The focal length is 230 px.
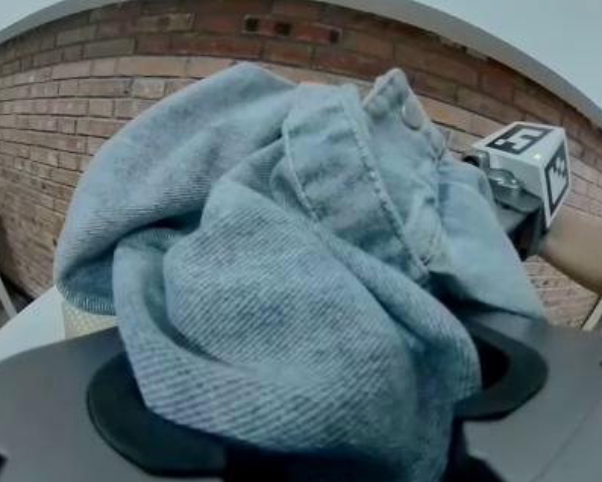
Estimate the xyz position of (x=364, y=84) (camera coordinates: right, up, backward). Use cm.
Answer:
(13.9, 35.2, -42.5)

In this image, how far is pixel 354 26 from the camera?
36.4 cm

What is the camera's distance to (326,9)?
35.1 cm

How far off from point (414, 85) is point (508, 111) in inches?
11.57

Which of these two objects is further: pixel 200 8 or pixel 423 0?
pixel 200 8

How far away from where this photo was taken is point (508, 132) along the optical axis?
156 millimetres

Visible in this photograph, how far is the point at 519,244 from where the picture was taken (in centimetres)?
14.1

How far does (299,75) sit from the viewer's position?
0.431 metres

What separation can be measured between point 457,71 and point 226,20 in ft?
1.890

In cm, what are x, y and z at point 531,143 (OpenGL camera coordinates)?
(19.7, 7.7, -12.6)

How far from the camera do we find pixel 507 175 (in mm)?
143

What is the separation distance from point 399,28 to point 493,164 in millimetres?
460

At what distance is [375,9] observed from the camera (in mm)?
296

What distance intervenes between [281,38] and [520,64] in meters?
0.563

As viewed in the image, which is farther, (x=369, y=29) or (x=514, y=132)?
(x=369, y=29)

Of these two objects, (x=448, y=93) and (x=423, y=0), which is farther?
(x=448, y=93)

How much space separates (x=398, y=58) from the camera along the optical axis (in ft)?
1.268

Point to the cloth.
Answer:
(288,303)
